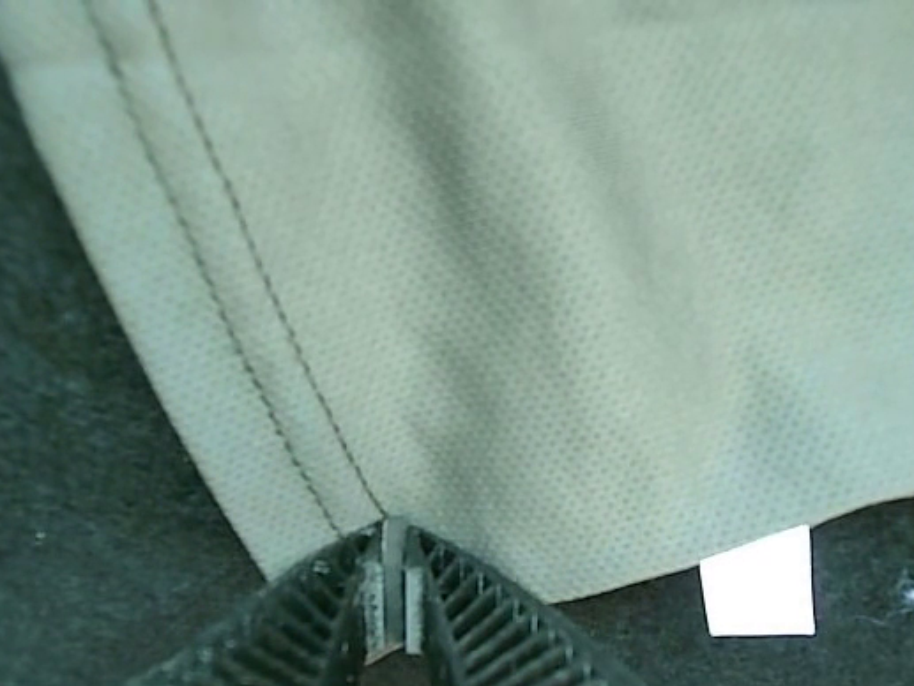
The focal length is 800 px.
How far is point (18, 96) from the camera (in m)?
0.112
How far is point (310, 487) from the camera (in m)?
0.139
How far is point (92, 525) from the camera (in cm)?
13.5
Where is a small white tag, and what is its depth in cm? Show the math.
Pixel: (757, 584)
Edges: (702, 585), (810, 580)
Size in pixels = sqrt((810 - 702)^2 + (585 - 580)^2) = 108 px
Actual size: about 1.9 cm
Depth = focal length * actual size / size in pixels = 800 * 1.9 / 108 = 14.1 cm
